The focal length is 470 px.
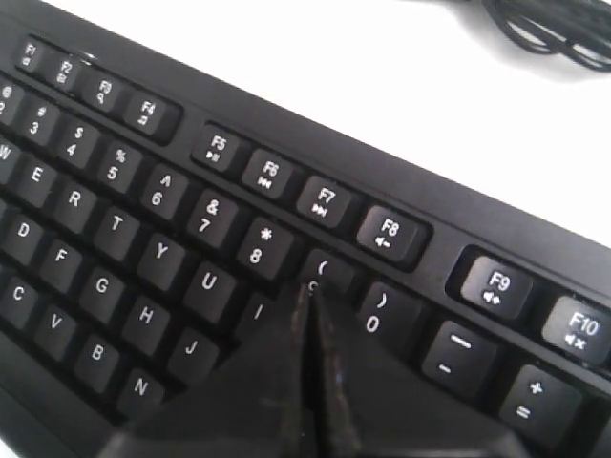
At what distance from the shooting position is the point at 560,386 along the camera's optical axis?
10.6 cm

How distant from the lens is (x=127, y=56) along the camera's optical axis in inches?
6.31

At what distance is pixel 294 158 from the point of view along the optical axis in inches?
5.38

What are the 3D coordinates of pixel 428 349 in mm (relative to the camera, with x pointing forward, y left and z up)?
(116, -30, -34)

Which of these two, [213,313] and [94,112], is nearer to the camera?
[213,313]

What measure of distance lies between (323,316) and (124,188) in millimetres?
87

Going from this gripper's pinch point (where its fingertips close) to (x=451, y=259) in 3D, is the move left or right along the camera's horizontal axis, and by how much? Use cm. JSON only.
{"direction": "right", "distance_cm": 3.5}

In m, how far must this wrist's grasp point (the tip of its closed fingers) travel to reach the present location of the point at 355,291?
0.017

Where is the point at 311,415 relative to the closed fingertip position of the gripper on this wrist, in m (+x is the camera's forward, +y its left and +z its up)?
(-0.009, 0.000, -0.015)

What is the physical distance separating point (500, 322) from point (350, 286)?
3.7 cm

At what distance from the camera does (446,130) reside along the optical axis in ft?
0.478

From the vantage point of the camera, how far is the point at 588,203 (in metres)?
0.131

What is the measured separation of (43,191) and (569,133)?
6.58 inches

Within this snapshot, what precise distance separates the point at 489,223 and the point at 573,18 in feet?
0.207

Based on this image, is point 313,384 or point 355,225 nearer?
point 313,384

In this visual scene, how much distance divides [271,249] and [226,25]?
9.2 centimetres

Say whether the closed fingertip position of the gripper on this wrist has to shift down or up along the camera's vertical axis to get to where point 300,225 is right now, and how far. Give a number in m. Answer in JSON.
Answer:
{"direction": "up", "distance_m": 0.029}

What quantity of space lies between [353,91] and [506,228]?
2.69 inches

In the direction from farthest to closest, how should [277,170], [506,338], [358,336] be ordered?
[277,170]
[506,338]
[358,336]

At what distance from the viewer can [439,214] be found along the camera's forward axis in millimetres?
122

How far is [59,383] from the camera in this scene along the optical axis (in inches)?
5.98

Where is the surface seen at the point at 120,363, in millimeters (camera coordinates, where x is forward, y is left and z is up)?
(144, 56, -47)

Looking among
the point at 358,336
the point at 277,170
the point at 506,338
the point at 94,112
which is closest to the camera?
the point at 358,336

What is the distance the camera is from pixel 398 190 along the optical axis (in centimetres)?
12.6

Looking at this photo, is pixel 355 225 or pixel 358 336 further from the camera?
pixel 355 225

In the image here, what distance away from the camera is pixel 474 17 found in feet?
0.488

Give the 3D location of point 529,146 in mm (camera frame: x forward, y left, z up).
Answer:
(138, -65, 18)
